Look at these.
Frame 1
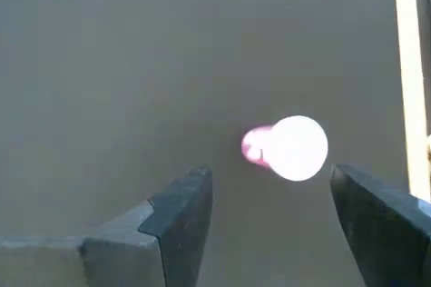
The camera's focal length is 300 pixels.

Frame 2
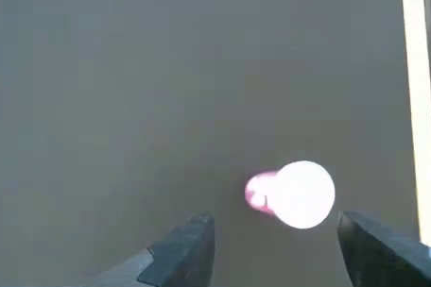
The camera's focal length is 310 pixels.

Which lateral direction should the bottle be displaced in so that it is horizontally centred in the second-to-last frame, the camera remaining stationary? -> left
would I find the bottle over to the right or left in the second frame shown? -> right
